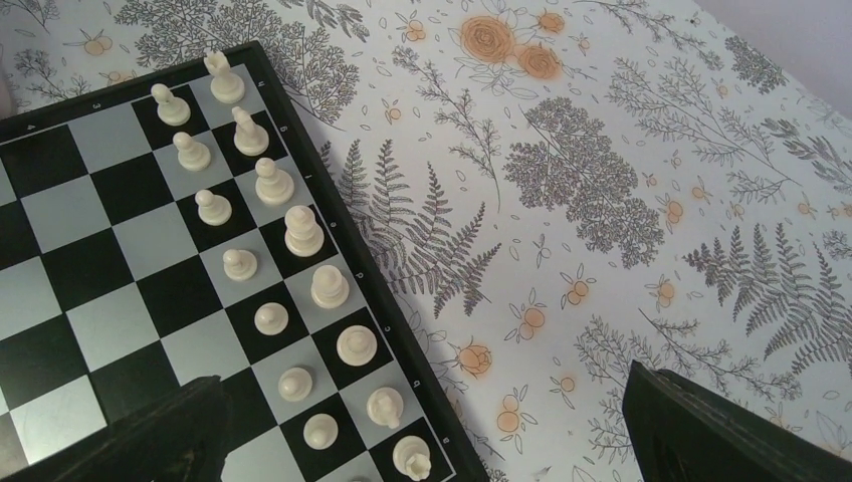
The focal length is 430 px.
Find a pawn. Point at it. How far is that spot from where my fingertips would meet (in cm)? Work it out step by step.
Where the fingertips would meet: pixel (436, 398), depth ≈ 9.5 cm
Pawn: pixel (214, 205), depth ≈ 21.7 cm
Forward = object depth − fingertip depth = 21.7 − 9.5 = 12.2 cm
Right of the fingertips ≈ -11.0 cm
Down from the fingertips ≈ -5.4 cm
Distance = √(forward² + right² + down²) = √(12.2² + (-11.0)² + (-5.4)²) = 17.3 cm
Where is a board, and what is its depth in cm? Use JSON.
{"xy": [129, 315], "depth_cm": 20.7}
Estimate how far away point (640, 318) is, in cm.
27.1
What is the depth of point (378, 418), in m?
0.211
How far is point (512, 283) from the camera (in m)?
0.263
